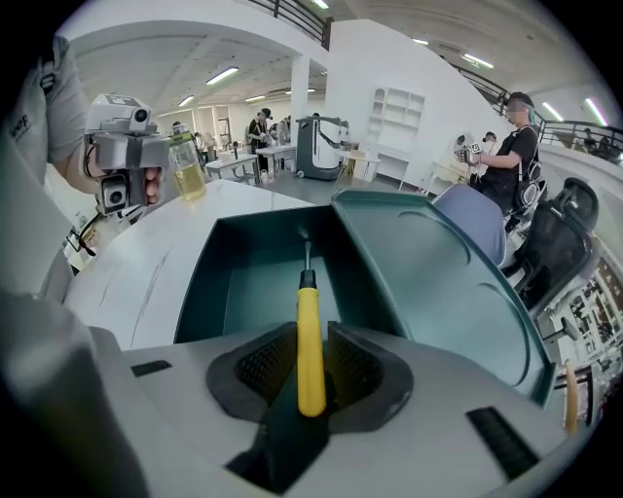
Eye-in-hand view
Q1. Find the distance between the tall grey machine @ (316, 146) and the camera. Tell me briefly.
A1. Estimated at 2.047 m.

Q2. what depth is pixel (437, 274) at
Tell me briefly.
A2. About 0.087 m.

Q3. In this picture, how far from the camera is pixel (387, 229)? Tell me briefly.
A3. Pixel (387, 229) sits about 0.117 m away.

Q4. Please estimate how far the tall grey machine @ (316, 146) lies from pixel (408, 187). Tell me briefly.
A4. Roughly 2.099 m in a straight line.

